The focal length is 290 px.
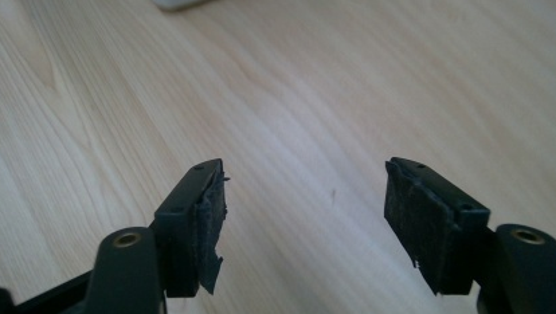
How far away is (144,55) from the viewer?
0.204m

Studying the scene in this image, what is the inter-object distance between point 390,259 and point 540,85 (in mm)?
213

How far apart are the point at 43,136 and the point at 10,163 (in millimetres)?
22

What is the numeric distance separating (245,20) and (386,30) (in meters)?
0.119

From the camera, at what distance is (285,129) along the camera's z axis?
196mm

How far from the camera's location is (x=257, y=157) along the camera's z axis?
0.185 meters

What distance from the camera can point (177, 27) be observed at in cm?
21.7

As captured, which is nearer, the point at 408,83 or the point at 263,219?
the point at 263,219

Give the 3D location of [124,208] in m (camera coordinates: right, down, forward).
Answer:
(-0.086, 0.029, 0.163)

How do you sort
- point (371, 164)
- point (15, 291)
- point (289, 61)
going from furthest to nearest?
point (289, 61) → point (371, 164) → point (15, 291)

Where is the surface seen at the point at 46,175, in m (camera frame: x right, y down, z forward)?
(-0.131, 0.010, 0.165)

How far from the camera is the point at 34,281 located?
14.5cm

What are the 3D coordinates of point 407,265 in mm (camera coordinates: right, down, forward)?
(78, 65, 174)

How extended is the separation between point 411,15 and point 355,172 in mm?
167

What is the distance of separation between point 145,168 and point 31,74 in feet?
0.336

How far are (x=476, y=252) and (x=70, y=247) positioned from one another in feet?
0.586

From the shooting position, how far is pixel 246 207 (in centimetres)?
17.2

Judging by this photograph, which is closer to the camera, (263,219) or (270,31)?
(263,219)

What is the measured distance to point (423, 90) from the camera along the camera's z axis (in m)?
0.227

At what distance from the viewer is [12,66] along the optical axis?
18.9cm

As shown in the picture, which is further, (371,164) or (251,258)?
(371,164)

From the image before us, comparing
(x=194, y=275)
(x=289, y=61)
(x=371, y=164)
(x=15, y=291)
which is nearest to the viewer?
(x=194, y=275)

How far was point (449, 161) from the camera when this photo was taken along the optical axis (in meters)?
0.206
